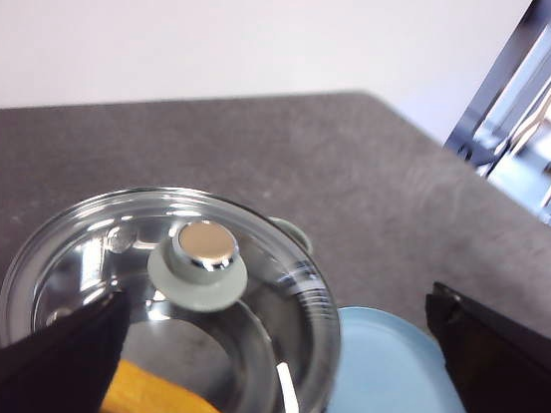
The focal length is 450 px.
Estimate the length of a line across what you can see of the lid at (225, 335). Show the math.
Actual size: about 25.2 cm
Edges: (42, 226), (326, 396)
Size in pixels = sqrt((326 - 42)^2 + (396 - 226)^2) = 331 px
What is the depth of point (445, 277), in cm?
67.6
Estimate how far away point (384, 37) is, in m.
1.087
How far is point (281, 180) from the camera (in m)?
0.743
